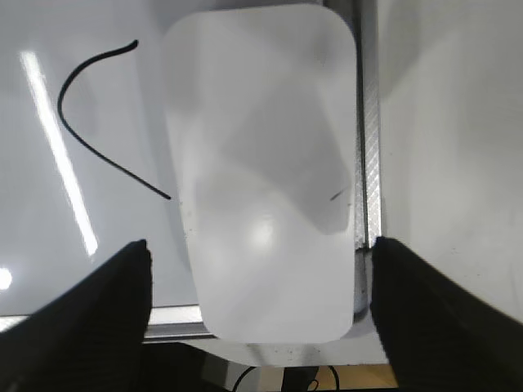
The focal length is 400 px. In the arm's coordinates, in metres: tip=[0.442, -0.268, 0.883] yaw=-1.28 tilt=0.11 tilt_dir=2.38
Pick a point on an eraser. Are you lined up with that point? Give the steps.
Eraser: pixel (261, 163)
Where the gripper would land: (263, 228)
Error right in the picture: about 0.000 m
Error up in the picture: about 0.024 m
Picture right, in the arm's axes = (cos(yaw), sin(yaw)) = (cos(-1.28), sin(-1.28)) = (0.287, -0.958)
Picture up, in the arm's axes = (-sin(yaw), cos(yaw)) = (0.958, 0.287)
Move = error right * picture right + error up * picture up = 0.000 * (0.287, -0.958) + 0.024 * (0.958, 0.287) = (0.023, 0.007) m
Target = tip + move = (0.442, -0.268) + (0.023, 0.007) = (0.465, -0.261) m
Length of the move = sqrt(0.023^2 + 0.007^2) = 0.024 m
Lined up (within 0.02 m)? 0.024 >= 0.02, so no
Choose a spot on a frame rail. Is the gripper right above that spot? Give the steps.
Frame rail: pixel (369, 163)
Where the gripper would land: (263, 228)
Error right in the picture: about 0.041 m
Error up in the picture: about 0.011 m
Picture right, in the arm's axes = (cos(yaw), sin(yaw)) = (cos(-1.28), sin(-1.28)) = (0.287, -0.958)
Picture up, in the arm's axes = (-sin(yaw), cos(yaw)) = (0.958, 0.287)
Move = error right * picture right + error up * picture up = 0.041 * (0.287, -0.958) + 0.011 * (0.958, 0.287) = (0.022, -0.036) m
Target = tip + move = (0.442, -0.268) + (0.022, -0.036) = (0.464, -0.304) m
Length of the move = sqrt(0.022^2 + (-0.036)^2) = 0.042 m
Lined up (within 0.02 m)? 0.042 >= 0.02, so no
